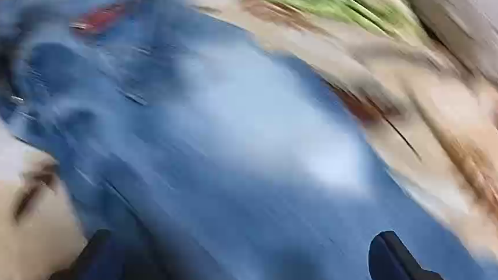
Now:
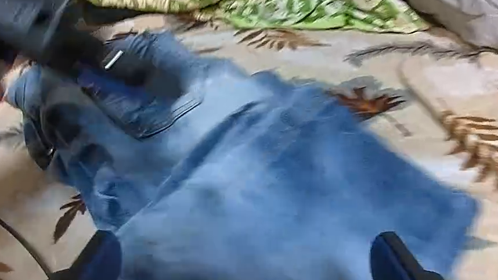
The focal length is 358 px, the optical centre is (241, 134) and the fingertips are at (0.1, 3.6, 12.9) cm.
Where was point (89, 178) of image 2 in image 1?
[69, 148]
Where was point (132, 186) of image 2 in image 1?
[128, 170]
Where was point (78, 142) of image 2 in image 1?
[65, 100]
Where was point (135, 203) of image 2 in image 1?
[131, 192]
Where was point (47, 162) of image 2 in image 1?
[10, 113]
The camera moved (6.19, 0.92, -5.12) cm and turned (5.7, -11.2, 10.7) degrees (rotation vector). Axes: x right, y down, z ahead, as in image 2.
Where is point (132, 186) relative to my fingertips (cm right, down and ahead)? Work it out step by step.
In image 1: (128, 170)
Lens distortion: small
With the camera's turn undone = (128, 170) rotated by (-5.7, 11.2, -10.7) degrees = (211, 218)
Parallax in x = 211 − 132 = 79 px
Pixels from centre = 211 − 241 = -30 px
Depth = (focal length × move right − pixels from centre × move ahead) / parallax = (358 × 6.19 − (-30) × (-5.12)) / 79 = (2216.02 − 153.6) / 79 = 2062.42 / 79 = 26.1 cm
Right of the camera ≈ -8.3 cm
Down from the camera ≈ 4.0 cm
From the fingertips = (right, down, depth) − fingertips = (-8.3, 4.0, 26.1) − (0.1, 3.6, 12.9) = (-8.4, 0.4, 13.2) cm
Between the fingers? no
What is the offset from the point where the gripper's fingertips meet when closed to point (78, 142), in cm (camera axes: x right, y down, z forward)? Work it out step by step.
In image 1: (65, 100)
Lens distortion: significant, but it mostly cancels in the depth
With the camera's turn undone = (65, 100) rotated by (-5.7, 11.2, -10.7) degrees = (145, 161)
Parallax in x = 145 − 78 = 67 px
Pixels from centre = 145 − 241 = -96 px
Depth = (focal length × move right − pixels from centre × move ahead) / parallax = (358 × 6.19 − (-96) × (-5.12)) / 67 = (2216.02 − 491.52) / 67 = 1724.5 / 67 = 25.7 cm
Right of the camera ≈ -12.7 cm
Down from the camera ≈ 0.6 cm
From the fingertips = (right, down, depth) − fingertips = (-12.7, 0.6, 25.7) − (0.1, 3.6, 12.9) = (-12.8, -3.0, 12.8) cm
Between the fingers? no
